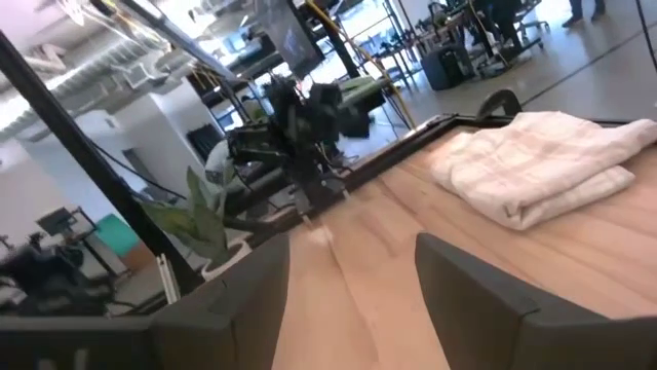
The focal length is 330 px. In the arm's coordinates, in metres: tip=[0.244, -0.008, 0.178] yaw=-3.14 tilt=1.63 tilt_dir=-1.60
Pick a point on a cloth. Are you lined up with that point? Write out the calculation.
Cloth: at (530, 169)
Spot straight below the gripper: below the image
Gap right in the image ≈ 0.188 m
Gap up in the image ≈ 0.313 m
Image right, in the arm's axes = (cos(yaw), sin(yaw)) = (cos(-3.14), sin(-3.14)) = (-1.000, -0.002)
Image up, in the arm's axes = (-sin(yaw), cos(yaw)) = (0.002, -1.000)
Move = gap right · image right + gap up · image up = 0.188 · (-1.000, -0.002) + 0.313 · (0.002, -1.000) = (-0.187, -0.313) m
Goal = tip + move = (0.244, -0.008) + (-0.187, -0.313) = (0.057, -0.321) m
Length of the move = √((-0.187)² + (-0.313)²) = 0.365 m
Lined up (within 0.02 m)? 0.365 ≥ 0.02, so no
